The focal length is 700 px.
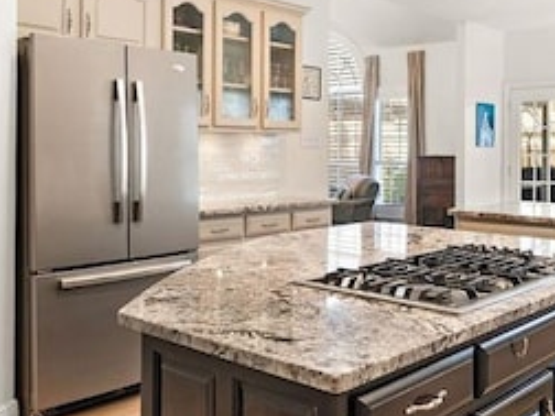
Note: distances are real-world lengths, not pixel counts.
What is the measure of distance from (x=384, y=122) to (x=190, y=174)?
20.9 ft

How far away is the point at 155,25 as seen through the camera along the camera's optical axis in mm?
4338

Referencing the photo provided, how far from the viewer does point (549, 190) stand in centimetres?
794

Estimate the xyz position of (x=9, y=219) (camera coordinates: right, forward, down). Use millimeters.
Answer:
(-1139, 3234, 36)

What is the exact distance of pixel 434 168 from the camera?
8773 millimetres

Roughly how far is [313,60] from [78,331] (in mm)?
2975

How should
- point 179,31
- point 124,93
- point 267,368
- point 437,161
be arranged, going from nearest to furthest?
point 267,368 < point 124,93 < point 179,31 < point 437,161

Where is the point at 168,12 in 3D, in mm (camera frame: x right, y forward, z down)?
(-660, 4388, -1226)

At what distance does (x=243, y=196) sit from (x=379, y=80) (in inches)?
205

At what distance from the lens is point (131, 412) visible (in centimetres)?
355

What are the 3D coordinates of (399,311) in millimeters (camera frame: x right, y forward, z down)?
(290, 1623, 239)

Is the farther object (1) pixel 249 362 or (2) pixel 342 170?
(2) pixel 342 170

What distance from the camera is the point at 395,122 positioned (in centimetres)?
963

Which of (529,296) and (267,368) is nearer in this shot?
(267,368)

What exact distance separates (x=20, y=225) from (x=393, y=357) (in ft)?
7.91

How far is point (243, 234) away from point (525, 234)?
1.74 meters

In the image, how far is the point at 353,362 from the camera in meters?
1.27

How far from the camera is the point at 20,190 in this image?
3.28m

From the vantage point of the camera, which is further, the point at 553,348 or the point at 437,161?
the point at 437,161

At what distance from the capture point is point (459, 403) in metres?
1.50

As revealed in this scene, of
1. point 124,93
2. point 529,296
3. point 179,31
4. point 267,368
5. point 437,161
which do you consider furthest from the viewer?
point 437,161

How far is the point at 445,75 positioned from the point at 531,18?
6.22ft

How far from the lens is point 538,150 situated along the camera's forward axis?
26.1ft
